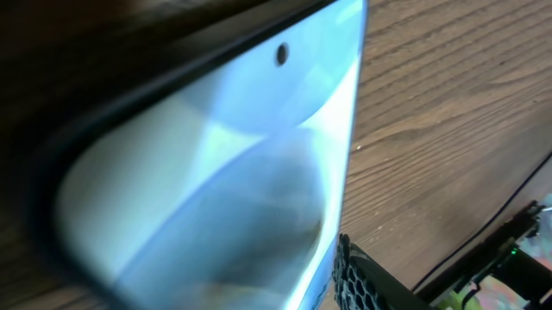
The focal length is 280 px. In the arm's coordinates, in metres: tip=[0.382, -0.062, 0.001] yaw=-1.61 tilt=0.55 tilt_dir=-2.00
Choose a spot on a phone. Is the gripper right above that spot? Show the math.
Phone: at (178, 180)
Where the gripper would land: (271, 249)
Gap right in the image ~ -0.023 m
Gap up in the image ~ 0.042 m
Image right, in the arm's axes = (cos(yaw), sin(yaw)) = (cos(-1.61), sin(-1.61)) = (-0.039, -0.999)
Image up, in the arm's axes = (-sin(yaw), cos(yaw)) = (0.999, -0.039)
Move = gap right * image right + gap up * image up = -0.023 * (-0.039, -0.999) + 0.042 * (0.999, -0.039) = (0.043, 0.021) m
Target = tip + move = (0.382, -0.062) + (0.043, 0.021) = (0.425, -0.041) m
Length of the move = sqrt(0.043**2 + 0.021**2) = 0.048 m
Lined up (within 0.02 m)? 0.048 >= 0.02, so no
